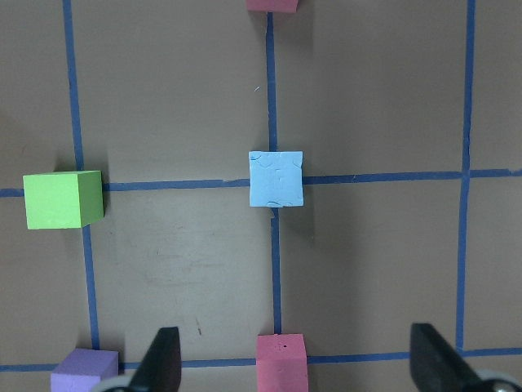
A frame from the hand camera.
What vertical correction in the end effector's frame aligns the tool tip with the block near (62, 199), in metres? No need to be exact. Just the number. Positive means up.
0.03
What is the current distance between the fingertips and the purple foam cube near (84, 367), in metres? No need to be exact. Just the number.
0.40
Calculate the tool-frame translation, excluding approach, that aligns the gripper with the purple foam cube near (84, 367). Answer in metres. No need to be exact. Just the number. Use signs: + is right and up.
-0.23, -0.18
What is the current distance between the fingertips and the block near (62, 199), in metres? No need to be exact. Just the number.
0.34
